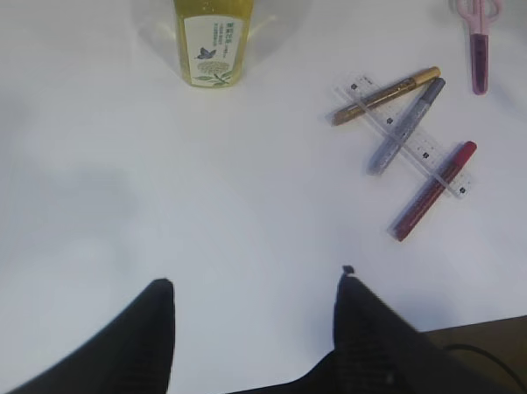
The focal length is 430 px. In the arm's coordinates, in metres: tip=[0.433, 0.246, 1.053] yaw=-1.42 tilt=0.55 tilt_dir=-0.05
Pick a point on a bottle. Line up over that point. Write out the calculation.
Bottle: pixel (213, 39)
Where the gripper would land: (214, 281)
Error right in the picture ≈ -0.008 m
Error up in the picture ≈ 0.191 m
Picture right, in the arm's axes = (cos(yaw), sin(yaw)) = (cos(-1.42), sin(-1.42)) = (0.150, -0.989)
Picture up, in the arm's axes = (-sin(yaw), cos(yaw)) = (0.989, 0.150)
Move = error right × picture right + error up × picture up = -0.008 × (0.150, -0.989) + 0.191 × (0.989, 0.150) = (0.188, 0.037) m
Goal = tip + move = (0.433, 0.246) + (0.188, 0.037) = (0.621, 0.283) m
Length of the move = √(0.188² + 0.037²) = 0.192 m
Lined up before the move (within 0.02 m)? 0.192 ≥ 0.02, so no
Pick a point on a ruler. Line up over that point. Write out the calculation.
Ruler: pixel (426, 153)
Where the gripper would land: (214, 281)
Error right in the picture ≈ 0.218 m
Error up in the picture ≈ 0.133 m
Picture right, in the arm's axes = (cos(yaw), sin(yaw)) = (cos(-1.42), sin(-1.42)) = (0.150, -0.989)
Picture up, in the arm's axes = (-sin(yaw), cos(yaw)) = (0.989, 0.150)
Move = error right × picture right + error up × picture up = 0.218 × (0.150, -0.989) + 0.133 × (0.989, 0.150) = (0.164, -0.196) m
Goal = tip + move = (0.433, 0.246) + (0.164, -0.196) = (0.597, 0.050) m
Length of the move = √(0.164² + (-0.196)²) = 0.256 m
Lined up before the move (within 0.02 m)? 0.256 ≥ 0.02, so no
